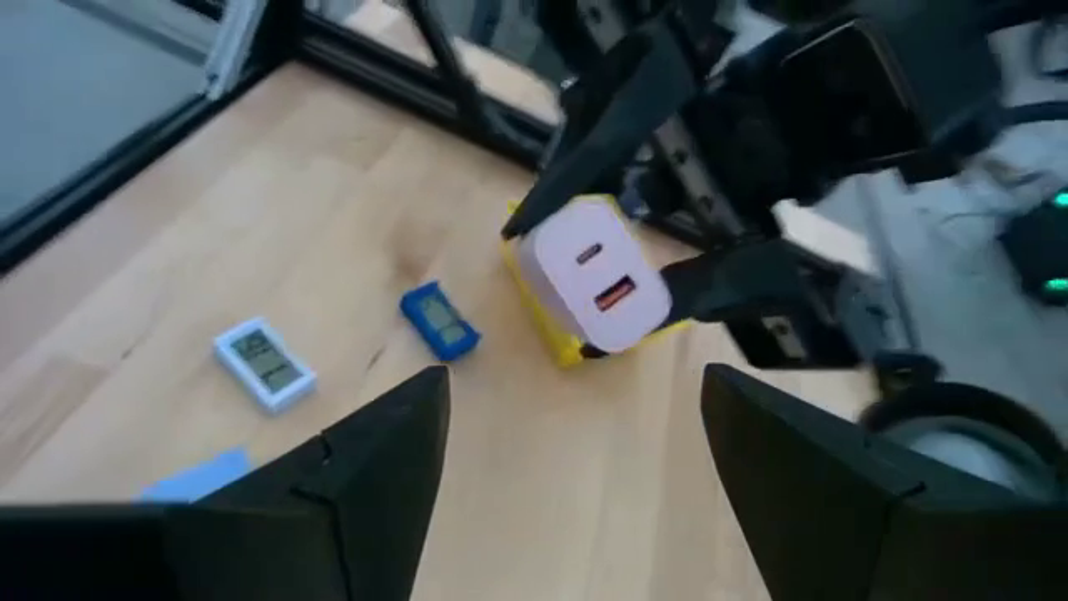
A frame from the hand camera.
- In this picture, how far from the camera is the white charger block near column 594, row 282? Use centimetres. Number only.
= 16.1
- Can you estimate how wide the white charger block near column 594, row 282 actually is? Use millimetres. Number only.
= 34
